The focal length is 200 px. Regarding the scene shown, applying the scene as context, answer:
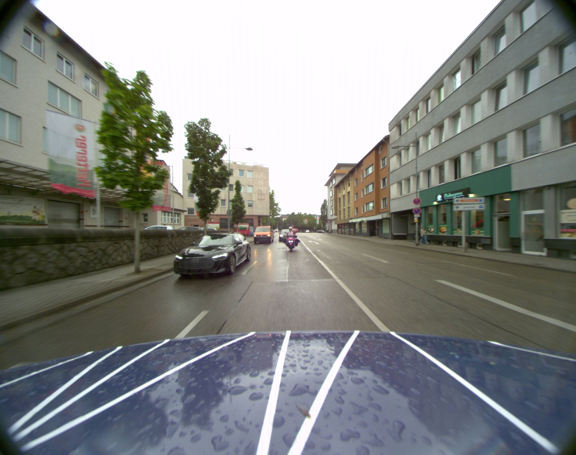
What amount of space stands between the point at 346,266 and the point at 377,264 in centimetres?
146

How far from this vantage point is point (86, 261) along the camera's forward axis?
7110 millimetres

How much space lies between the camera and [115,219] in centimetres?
2355

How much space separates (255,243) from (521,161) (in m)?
20.7

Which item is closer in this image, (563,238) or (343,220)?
(563,238)

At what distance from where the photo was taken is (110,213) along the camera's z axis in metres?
22.9

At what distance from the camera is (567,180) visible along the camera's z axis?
9.09m

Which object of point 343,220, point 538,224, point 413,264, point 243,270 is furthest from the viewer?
point 343,220

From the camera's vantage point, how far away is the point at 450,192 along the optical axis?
15.8 meters

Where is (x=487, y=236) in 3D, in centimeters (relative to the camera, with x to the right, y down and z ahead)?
(1267, 44, 1294)

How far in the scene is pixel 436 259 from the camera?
1077cm

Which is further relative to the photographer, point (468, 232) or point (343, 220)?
point (343, 220)

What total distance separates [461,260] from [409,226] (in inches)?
610

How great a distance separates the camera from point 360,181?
36.1 meters

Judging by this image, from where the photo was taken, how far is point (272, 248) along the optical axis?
1657cm

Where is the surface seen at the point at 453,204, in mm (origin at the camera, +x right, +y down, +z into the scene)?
(12874, -1952, 15896)

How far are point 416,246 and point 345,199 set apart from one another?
2846 centimetres

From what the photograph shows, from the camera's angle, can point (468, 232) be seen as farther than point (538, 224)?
Yes

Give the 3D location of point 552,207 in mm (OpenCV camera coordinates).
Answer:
(12726, -1063, 9783)

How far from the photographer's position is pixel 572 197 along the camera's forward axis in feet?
37.2

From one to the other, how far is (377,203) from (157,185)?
27.5m

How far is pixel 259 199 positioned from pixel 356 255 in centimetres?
3594

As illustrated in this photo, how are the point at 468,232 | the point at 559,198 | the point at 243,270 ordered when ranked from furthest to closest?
the point at 468,232
the point at 559,198
the point at 243,270
